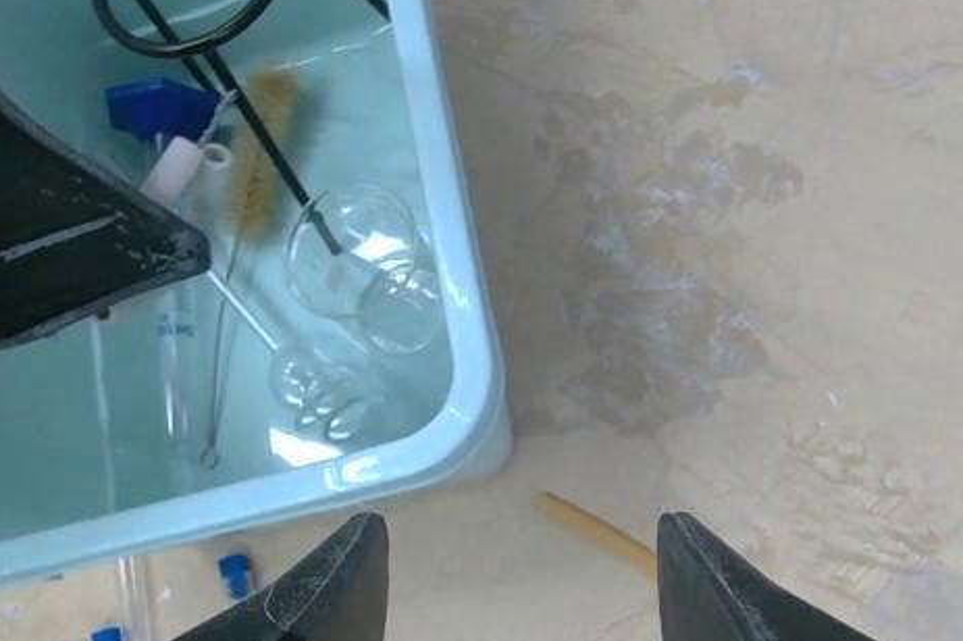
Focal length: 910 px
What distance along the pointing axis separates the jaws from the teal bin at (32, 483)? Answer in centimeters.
12.0 centimeters.
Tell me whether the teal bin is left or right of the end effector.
Left.
